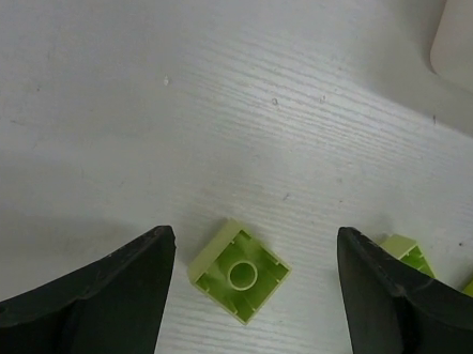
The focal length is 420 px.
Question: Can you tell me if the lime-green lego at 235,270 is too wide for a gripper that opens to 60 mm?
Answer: No

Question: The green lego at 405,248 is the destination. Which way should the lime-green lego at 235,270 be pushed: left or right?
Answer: Right

